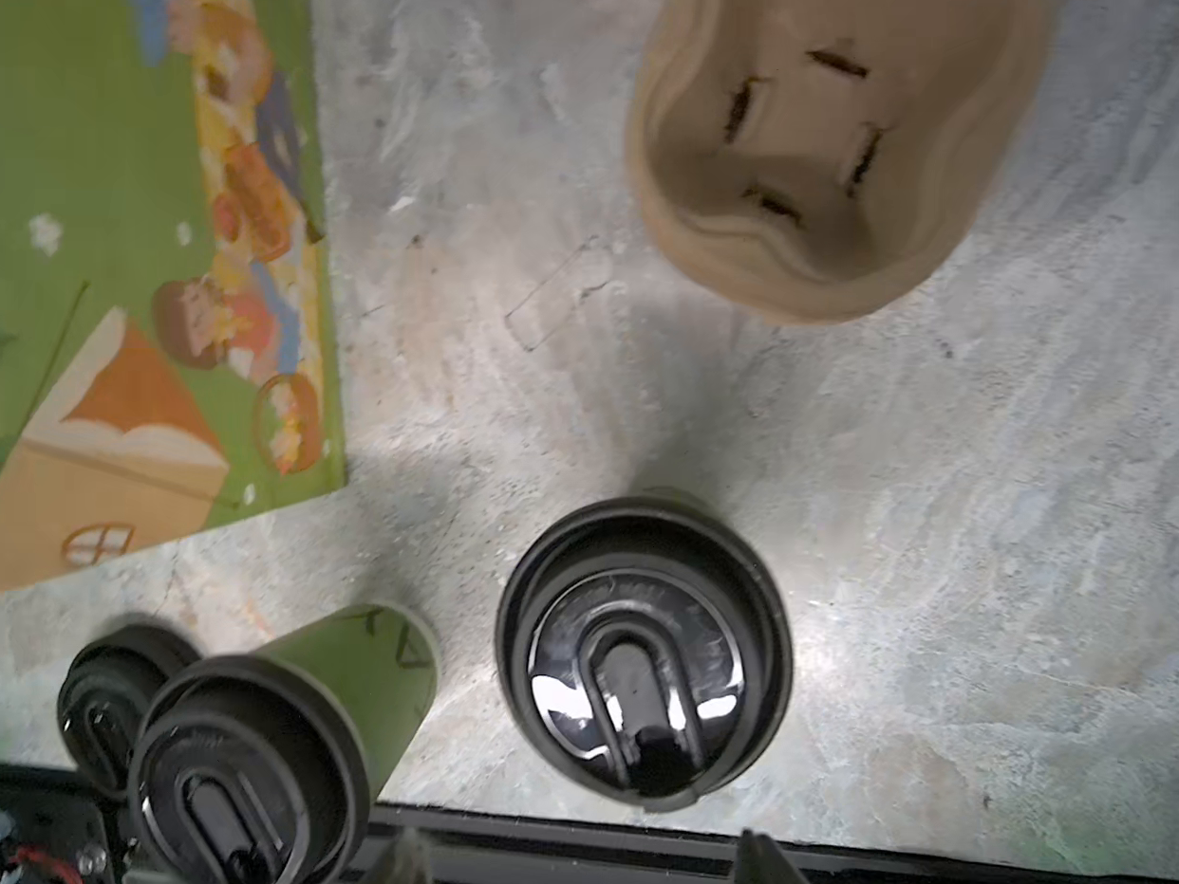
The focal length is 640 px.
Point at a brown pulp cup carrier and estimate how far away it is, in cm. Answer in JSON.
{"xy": [823, 143], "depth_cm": 22.3}
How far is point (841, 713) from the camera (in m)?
0.293
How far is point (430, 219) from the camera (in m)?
0.289
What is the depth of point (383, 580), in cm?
32.5
